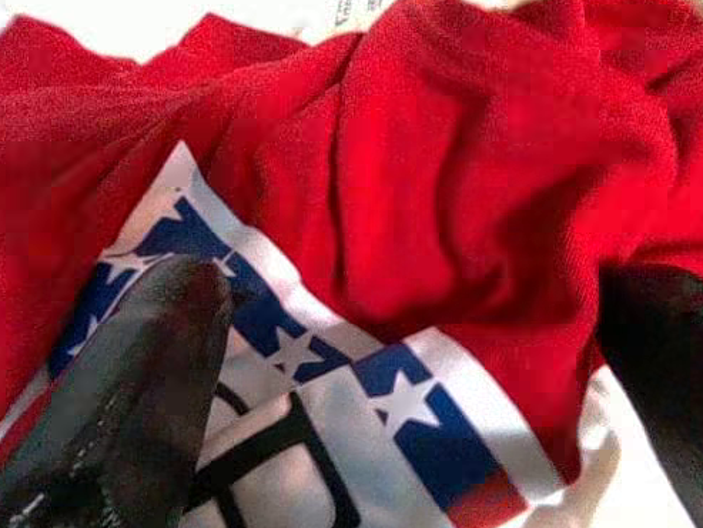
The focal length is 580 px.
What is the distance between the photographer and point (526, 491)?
0.085 metres

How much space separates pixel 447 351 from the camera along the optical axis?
9.2 cm

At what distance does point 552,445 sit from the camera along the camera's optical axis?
0.087 metres

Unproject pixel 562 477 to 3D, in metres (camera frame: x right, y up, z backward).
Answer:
(0.032, -0.032, -0.086)

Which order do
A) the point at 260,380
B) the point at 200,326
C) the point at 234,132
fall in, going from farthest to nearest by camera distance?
1. the point at 234,132
2. the point at 260,380
3. the point at 200,326

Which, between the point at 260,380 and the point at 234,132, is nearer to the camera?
the point at 260,380

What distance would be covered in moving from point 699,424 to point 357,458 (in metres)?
0.048

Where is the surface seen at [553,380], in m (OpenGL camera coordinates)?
(0.031, -0.018, -0.088)

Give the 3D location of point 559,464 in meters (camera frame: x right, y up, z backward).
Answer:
(0.031, -0.030, -0.086)

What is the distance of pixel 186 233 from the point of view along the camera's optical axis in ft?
0.427

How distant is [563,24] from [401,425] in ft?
0.261

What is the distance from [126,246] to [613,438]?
0.110 m

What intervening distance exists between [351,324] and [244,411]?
0.025 m

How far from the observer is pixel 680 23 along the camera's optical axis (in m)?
0.108

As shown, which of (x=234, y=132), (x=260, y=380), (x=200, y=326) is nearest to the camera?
(x=200, y=326)

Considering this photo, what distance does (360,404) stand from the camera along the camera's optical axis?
93 mm

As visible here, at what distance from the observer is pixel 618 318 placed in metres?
0.089

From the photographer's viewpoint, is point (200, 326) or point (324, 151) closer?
point (200, 326)

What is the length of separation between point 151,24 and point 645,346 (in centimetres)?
28.5

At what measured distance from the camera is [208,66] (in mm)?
240

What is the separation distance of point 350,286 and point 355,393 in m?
0.024

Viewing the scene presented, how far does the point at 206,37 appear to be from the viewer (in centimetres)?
25.1

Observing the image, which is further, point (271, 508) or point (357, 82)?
point (357, 82)
